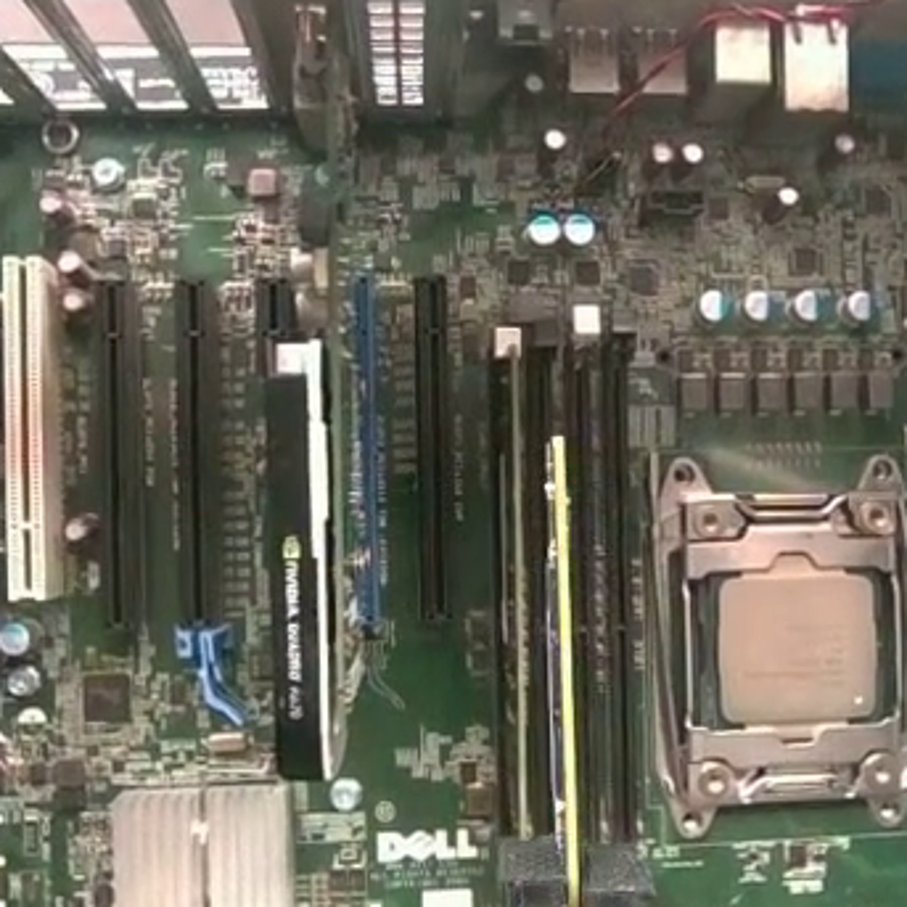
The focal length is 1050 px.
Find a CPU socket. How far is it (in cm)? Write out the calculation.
Location: (786, 665)
Edge pixels: (780, 494), (799, 803)
Size in the image = sqrt((799 - 780)**2 + (803 - 494)**2) = 310 px
Actual size ~ 8.4 cm
Distance from the camera = focal length * actual size / size in the image = 1050 * 8.4 / 310 = 28.5 cm
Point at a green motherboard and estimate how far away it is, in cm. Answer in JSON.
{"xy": [112, 709], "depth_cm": 27.2}
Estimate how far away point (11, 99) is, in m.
0.256
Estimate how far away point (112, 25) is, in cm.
22.2
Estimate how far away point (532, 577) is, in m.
0.279
